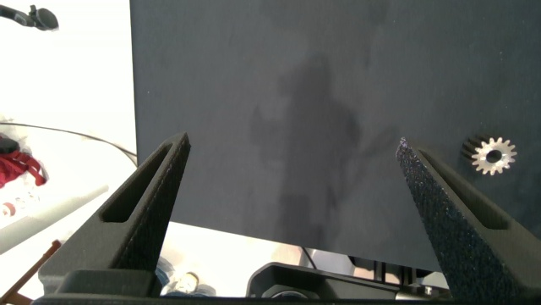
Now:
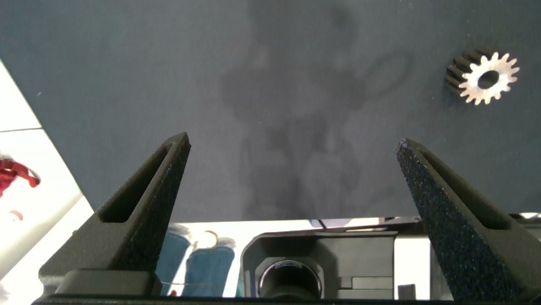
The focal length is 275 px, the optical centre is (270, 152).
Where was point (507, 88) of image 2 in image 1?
[507, 166]
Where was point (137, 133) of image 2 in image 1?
[209, 139]
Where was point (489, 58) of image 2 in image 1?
[495, 140]
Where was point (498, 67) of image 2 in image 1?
[501, 148]
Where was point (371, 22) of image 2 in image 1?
[412, 98]
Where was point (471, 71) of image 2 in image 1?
[481, 147]
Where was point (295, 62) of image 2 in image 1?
[351, 113]
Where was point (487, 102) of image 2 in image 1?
[492, 173]
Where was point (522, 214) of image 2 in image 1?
hidden
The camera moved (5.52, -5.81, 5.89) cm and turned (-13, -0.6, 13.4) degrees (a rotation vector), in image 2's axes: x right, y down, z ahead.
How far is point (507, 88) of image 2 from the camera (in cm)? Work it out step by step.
Same point in image 1: (507, 166)
Lens distortion: small
Corrected for the turn = (507, 166) rotated by (13, 0.6, -13.4) degrees = (510, 45)
Parallax in y = 45 - 88 = -43 px
Pixels from centre = 45 - 152 = -107 px
Depth = (focal length * move down - pixels from centre * move ahead) / parallax = (275 * (-5.81) - (-107) * 5.89) / (-43) = (-1597.75 - (-630.23)) / (-43) = -967.52 / (-43) = 22.5 cm
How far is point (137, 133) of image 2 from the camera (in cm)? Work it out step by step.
Same point in image 1: (209, 139)
Lens distortion: small
Corrected for the turn = (209, 139) rotated by (13, 0.6, -13.4) degrees = (201, 90)
Parallax in x = 201 - 137 = 64 px
Pixels from centre = 201 - 270 = -69 px
Depth = (focal length * move right - pixels from centre * move ahead) / parallax = (275 * 5.52 - (-69) * 5.89) / 64 = (1518 - (-406.41)) / 64 = 1924.41 / 64 = 30.1 cm
